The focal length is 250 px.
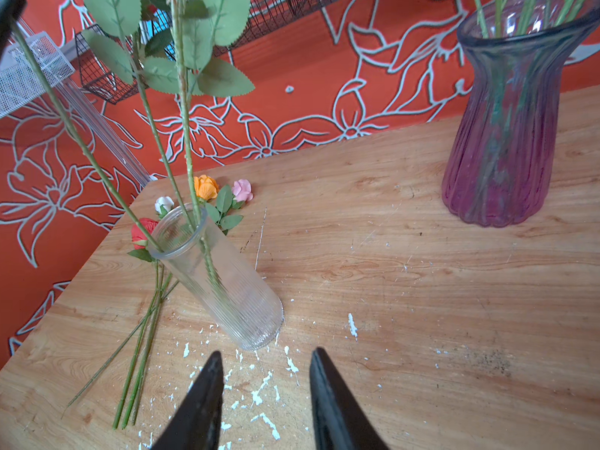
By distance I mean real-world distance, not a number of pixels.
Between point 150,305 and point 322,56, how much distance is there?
57.6cm

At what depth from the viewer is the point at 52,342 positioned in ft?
1.566

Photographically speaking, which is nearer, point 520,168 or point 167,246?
point 167,246

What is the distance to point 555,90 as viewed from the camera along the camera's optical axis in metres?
0.263

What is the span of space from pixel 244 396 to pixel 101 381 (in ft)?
0.896

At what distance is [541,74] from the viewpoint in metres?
0.244

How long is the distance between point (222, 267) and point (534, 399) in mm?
305

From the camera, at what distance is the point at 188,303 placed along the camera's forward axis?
17.21 inches

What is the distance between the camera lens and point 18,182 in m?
0.545

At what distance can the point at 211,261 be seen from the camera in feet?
0.819

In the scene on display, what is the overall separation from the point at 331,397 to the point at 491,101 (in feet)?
1.039

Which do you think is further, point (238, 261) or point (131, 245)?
point (131, 245)

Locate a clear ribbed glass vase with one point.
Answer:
(217, 281)

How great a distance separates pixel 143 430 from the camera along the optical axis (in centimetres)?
32.2

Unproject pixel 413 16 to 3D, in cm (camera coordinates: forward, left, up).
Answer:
(45.6, -19.4, 34.0)

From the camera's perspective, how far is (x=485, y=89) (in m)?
0.275

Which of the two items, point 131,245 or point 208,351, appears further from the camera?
point 131,245

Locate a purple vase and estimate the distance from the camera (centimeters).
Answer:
(501, 137), 28.9 centimeters

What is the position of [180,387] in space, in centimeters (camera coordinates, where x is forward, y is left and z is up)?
(34.6, 17.1, -21.6)
